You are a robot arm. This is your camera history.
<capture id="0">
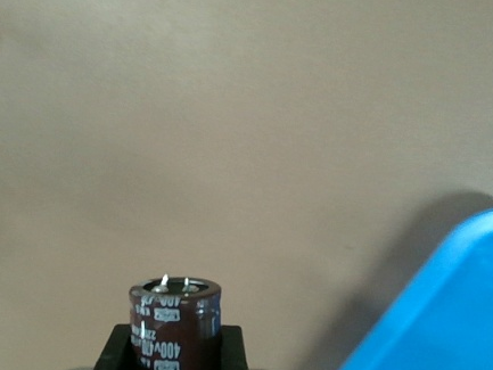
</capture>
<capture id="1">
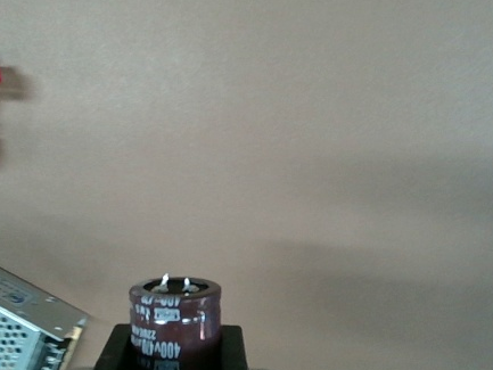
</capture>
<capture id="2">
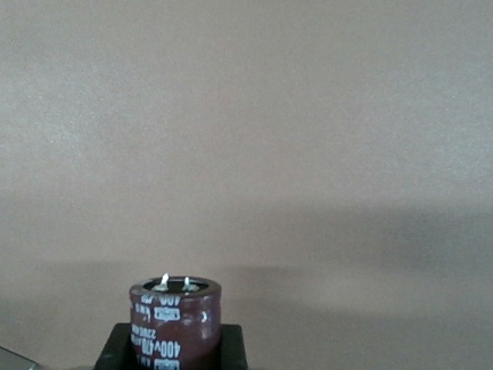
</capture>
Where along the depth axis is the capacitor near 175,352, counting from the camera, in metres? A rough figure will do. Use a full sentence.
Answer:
The camera sees the capacitor near 175,352 at a depth of 0.13 m.
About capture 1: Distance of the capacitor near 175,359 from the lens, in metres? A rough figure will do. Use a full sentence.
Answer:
The estimated depth of the capacitor near 175,359 from the camera is 0.13 m.
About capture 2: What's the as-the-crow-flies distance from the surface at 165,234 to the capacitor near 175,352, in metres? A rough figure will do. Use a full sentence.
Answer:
The distance of the surface at 165,234 from the capacitor near 175,352 is about 0.10 m.
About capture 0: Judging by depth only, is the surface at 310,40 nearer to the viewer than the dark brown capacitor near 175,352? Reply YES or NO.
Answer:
NO.
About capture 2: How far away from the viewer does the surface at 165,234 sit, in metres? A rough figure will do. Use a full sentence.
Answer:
The z-distance from the camera to the surface at 165,234 is 0.23 m.
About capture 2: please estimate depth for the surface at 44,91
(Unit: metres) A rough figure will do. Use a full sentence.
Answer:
From the lens, the surface at 44,91 is about 0.22 m away.
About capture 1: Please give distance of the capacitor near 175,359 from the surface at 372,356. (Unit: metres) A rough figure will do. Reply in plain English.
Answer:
Straight-line distance, the capacitor near 175,359 to the surface at 372,356: 0.20 m.
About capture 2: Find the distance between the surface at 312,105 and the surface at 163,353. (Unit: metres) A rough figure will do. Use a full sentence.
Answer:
As the crow flies, the surface at 312,105 to the surface at 163,353 is 0.15 m.
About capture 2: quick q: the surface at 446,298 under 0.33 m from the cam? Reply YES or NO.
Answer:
YES.
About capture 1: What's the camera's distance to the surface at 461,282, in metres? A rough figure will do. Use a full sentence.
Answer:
The distance from the camera to the surface at 461,282 comes out to 0.28 m.
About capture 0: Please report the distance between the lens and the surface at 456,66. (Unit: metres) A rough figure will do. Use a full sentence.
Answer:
The surface at 456,66 has a depth from the camera of 0.28 m.
